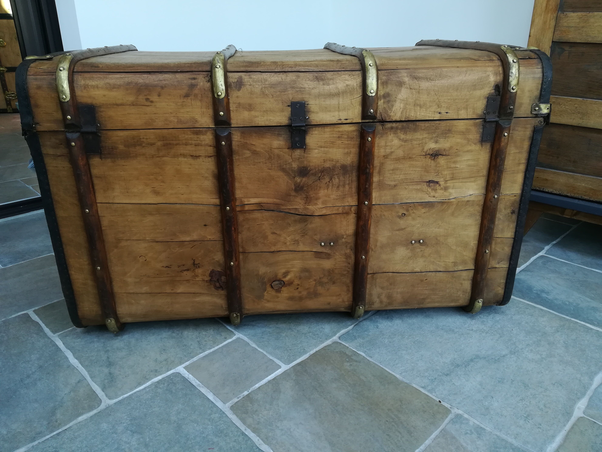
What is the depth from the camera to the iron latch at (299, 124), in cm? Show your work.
Edge pixels: (298, 101), (299, 148)
Physical span across the view ~ 9.8 cm
Span in the image = sqrt((299 - 298)**2 + (148 - 101)**2) = 47 px
Focal length ~ 450 px
Depth = focal length * physical span / span in the image = 450 * 9.8 / 47 = 93.8 cm
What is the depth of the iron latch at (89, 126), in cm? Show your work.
Edge pixels: (85, 105), (93, 153)
Physical span across the view ~ 9.9 cm
Span in the image = sqrt((93 - 85)**2 + (153 - 105)**2) = 49 px
Depth = focal length * physical span / span in the image = 450 * 9.9 / 49 = 90.9 cm
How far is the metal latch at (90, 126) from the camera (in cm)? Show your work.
Edge pixels: (85, 104), (93, 153)
Physical span across the view ~ 10.0 cm
Span in the image = sqrt((93 - 85)**2 + (153 - 104)**2) = 50 px
Depth = focal length * physical span / span in the image = 450 * 10.0 / 50 = 90.0 cm
